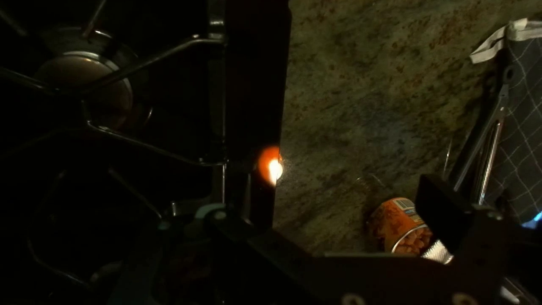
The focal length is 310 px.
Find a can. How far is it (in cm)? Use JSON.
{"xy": [396, 220], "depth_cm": 41.4}
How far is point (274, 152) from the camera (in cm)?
34.8
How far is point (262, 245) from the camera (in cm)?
9.1
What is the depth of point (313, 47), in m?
0.31
